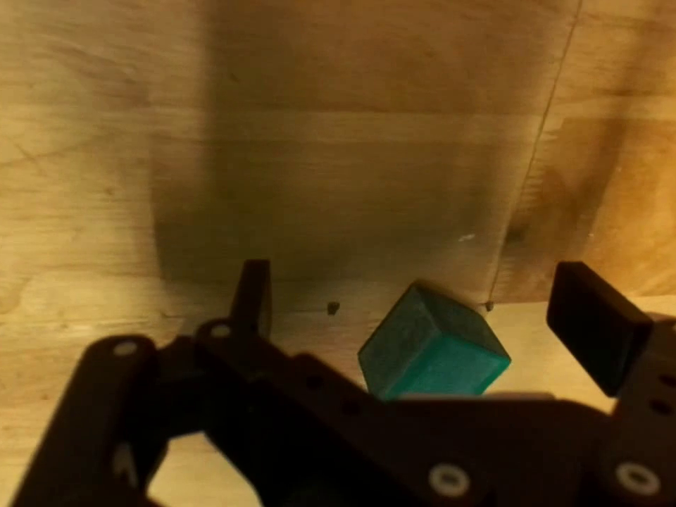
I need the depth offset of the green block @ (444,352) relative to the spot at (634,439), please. Approx. 9.8 cm
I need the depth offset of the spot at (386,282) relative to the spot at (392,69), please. Approx. 3.7 cm
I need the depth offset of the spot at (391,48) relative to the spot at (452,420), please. Approx. 6.1 cm
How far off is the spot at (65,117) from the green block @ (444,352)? Approx. 13.6 cm
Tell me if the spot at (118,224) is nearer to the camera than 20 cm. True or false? True
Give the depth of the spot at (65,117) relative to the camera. Approx. 14.3 cm
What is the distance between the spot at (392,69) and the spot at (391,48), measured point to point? Approx. 0.6 cm
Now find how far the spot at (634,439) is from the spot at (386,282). Approx. 11.9 cm
